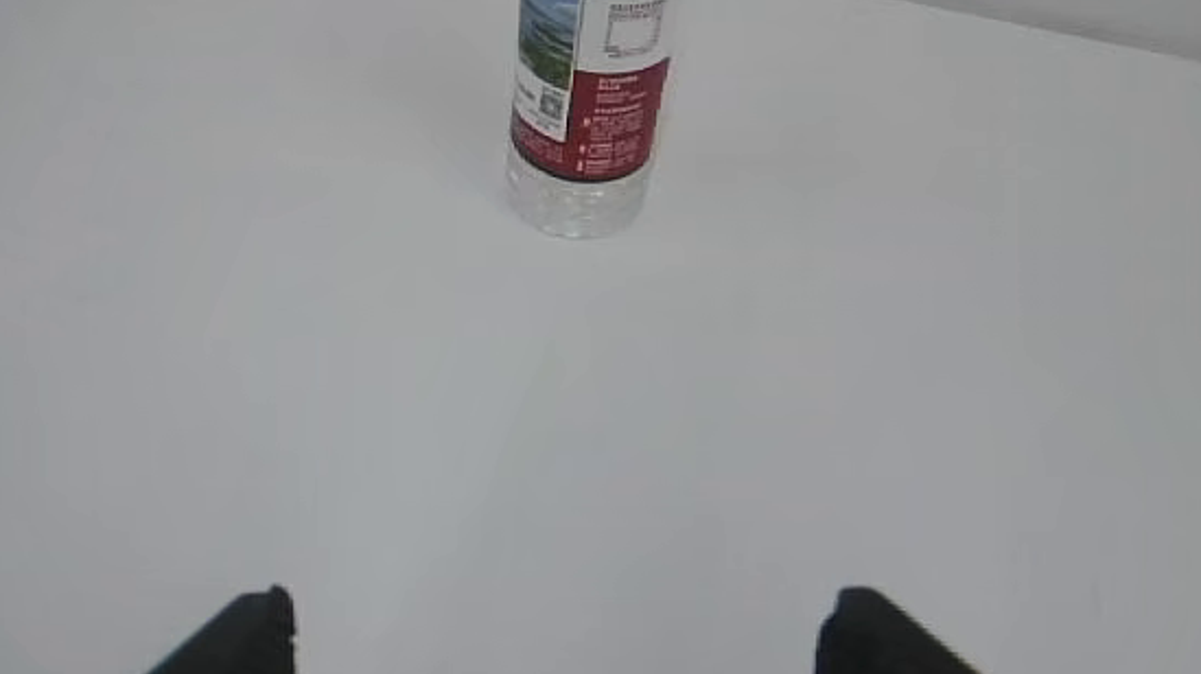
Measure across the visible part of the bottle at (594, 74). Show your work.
Real size ≈ 5.8 cm
Edges: (516, 69), (665, 80)
Apparent size = √((665 - 516)² + (80 - 69)²) = 149 px
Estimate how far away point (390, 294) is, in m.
0.441
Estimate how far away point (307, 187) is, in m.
0.476
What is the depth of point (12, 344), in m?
0.407
